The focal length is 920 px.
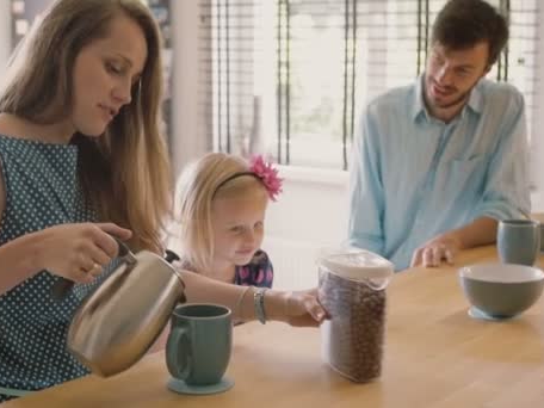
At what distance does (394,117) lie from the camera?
8.21 feet

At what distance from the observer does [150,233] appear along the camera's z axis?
1.63 m

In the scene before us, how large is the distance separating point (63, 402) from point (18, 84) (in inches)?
22.7

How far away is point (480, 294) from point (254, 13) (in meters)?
2.72

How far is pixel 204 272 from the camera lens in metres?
2.03

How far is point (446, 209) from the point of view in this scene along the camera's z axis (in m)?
2.47

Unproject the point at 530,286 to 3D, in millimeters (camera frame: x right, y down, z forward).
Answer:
(436, 140, 1568)

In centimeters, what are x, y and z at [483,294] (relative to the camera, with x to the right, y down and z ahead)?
(36, 15, 157)

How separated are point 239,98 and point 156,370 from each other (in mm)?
2976

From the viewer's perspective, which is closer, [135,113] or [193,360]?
[193,360]

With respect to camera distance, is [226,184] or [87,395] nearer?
[87,395]

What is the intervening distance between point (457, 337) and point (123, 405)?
59 centimetres

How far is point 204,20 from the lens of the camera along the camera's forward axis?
4.14 m

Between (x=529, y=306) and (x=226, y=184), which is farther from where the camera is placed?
(x=226, y=184)

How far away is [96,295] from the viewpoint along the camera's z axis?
3.73 feet

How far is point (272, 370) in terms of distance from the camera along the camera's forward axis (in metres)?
1.30

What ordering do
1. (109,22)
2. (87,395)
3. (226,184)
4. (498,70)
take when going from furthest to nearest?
1. (498,70)
2. (226,184)
3. (109,22)
4. (87,395)

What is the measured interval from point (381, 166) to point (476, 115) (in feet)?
0.94

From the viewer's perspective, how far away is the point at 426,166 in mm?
2475

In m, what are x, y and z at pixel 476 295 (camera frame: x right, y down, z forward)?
(0.35, 0.16, 1.58)

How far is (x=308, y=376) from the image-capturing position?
1280mm

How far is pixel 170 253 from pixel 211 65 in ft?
7.69

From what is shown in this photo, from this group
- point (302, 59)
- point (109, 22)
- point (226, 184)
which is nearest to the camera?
point (109, 22)
